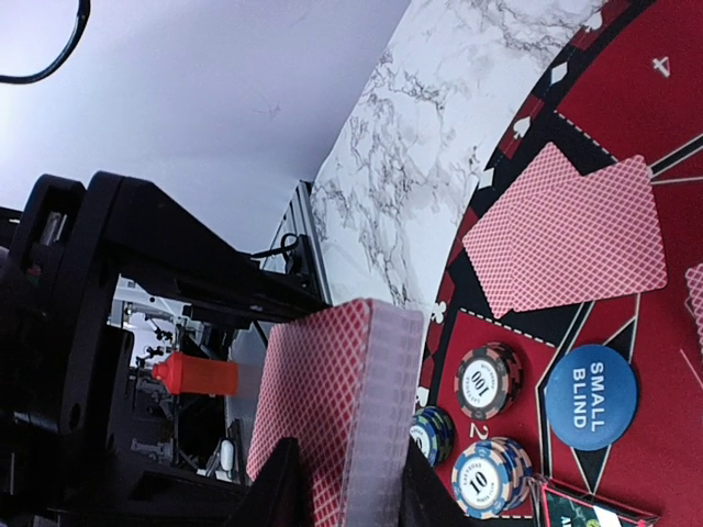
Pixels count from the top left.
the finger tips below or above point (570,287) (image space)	Below
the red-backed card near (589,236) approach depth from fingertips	0.084 metres
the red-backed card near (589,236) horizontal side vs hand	Right
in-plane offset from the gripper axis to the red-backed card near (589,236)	Right by 0.119 metres and up by 0.029 metres
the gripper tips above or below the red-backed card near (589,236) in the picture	Below
